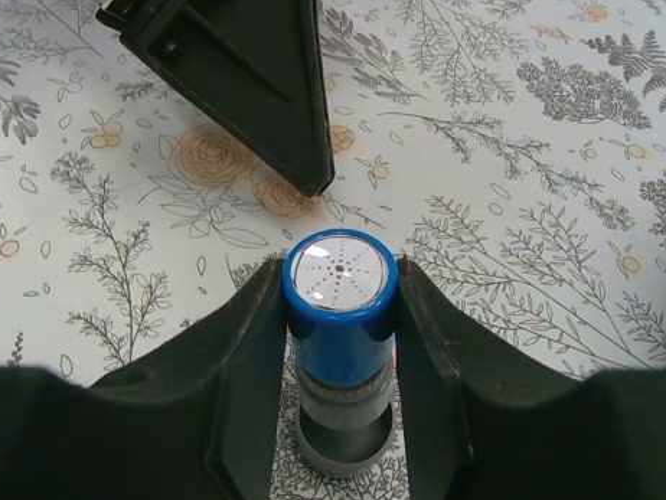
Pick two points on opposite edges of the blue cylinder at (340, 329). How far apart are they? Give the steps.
Physical span ~ 4.0 cm
Edge pixels: (340, 229), (340, 385)
Apparent span = 385 - 229 = 156 px
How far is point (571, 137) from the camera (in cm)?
29.0
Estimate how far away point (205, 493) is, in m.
0.062
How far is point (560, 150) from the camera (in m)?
0.284
